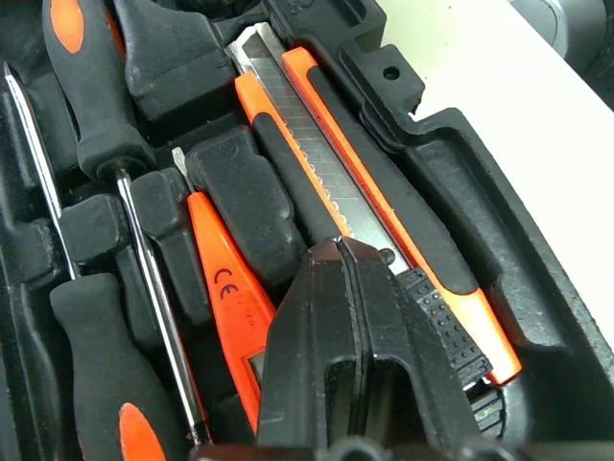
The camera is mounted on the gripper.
Q: At which pixel can you see a black-and-orange utility knife, and how far away, in cm? (Use unknown if it's out of view.)
A: 331,187, 11 cm
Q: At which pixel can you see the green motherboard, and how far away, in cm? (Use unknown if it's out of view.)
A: unknown
Q: Tell me how far it is between point 89,215 and point 481,275. No need to be exact. Tell me briefly.
A: Best guess: 11 cm.
Q: camera-to-point 580,124 minus camera-to-orange tester screwdriver at 225,282? No need to be exact. Tell me briefly. (Use unknown if it's out of view.)
A: 3 cm.
